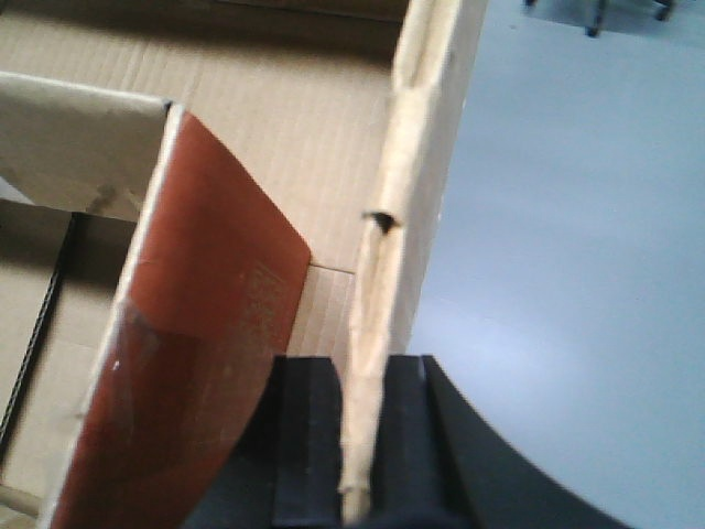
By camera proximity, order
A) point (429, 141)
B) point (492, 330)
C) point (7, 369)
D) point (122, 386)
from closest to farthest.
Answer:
point (429, 141) < point (122, 386) < point (7, 369) < point (492, 330)

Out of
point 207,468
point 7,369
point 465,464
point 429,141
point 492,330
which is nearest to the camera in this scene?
point 465,464

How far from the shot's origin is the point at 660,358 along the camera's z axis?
3.770ft

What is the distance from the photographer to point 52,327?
28.2 centimetres

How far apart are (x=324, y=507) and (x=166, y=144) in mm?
122

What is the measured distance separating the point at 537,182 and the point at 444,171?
999mm

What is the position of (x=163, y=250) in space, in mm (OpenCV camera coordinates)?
(-55, 2, 159)

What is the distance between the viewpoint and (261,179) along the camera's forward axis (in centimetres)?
29.5

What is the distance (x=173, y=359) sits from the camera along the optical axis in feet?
0.560

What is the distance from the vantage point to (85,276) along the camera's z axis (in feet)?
0.944

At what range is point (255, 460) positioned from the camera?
8.3 centimetres

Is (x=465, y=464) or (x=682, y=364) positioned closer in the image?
(x=465, y=464)

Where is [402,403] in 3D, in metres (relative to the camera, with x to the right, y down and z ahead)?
(0.009, 0.027, 0.094)

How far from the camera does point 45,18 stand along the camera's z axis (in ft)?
1.110

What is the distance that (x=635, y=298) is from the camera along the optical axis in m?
1.165

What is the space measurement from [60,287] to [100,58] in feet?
0.452

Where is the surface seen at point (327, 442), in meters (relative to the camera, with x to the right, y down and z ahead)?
(-0.004, 0.032, 0.088)

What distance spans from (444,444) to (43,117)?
0.193m

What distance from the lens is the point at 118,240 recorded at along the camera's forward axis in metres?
0.291

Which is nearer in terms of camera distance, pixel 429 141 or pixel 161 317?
pixel 429 141

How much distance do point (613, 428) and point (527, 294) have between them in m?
0.328

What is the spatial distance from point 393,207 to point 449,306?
1006 millimetres

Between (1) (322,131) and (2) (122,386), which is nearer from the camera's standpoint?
(2) (122,386)
